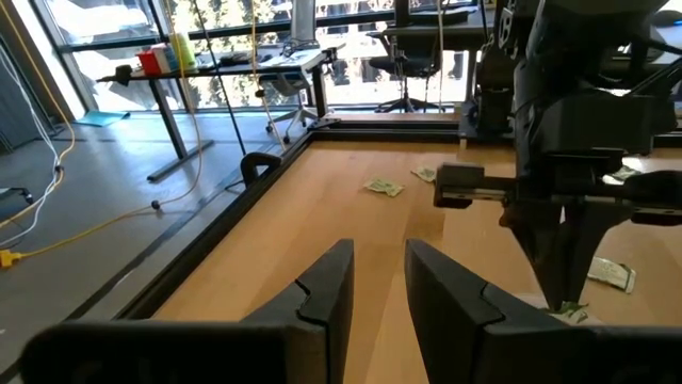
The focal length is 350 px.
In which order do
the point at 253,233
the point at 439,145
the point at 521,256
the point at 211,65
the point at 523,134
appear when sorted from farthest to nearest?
the point at 211,65 > the point at 439,145 > the point at 253,233 > the point at 521,256 > the point at 523,134

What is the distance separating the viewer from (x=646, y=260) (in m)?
0.36

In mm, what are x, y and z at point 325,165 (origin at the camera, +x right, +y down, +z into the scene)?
(-34, -55, 641)

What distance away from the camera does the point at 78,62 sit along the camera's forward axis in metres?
3.98

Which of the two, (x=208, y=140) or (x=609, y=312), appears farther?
(x=208, y=140)

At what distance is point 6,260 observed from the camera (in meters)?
2.03

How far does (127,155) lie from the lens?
3396 mm

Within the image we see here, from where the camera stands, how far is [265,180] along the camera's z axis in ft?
1.93

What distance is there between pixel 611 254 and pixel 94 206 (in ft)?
10.11

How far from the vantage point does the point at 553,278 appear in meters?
0.24

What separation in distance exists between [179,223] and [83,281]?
58.6 centimetres

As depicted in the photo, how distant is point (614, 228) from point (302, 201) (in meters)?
0.41

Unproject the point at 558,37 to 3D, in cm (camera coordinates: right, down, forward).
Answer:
(14.4, -10.6, 22.9)

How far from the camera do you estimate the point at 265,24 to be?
319.7cm

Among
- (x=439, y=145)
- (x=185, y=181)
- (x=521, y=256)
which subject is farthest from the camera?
(x=185, y=181)

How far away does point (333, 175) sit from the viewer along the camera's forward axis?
60.7 centimetres

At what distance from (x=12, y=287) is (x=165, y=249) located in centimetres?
79.6

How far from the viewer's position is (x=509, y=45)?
0.30 m

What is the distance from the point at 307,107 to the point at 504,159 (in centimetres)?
308.6

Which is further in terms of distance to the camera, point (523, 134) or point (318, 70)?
point (318, 70)

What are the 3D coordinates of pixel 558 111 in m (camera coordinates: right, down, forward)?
(0.135, -0.053, 0.214)

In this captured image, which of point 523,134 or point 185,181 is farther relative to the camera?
point 185,181

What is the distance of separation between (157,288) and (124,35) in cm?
430.2
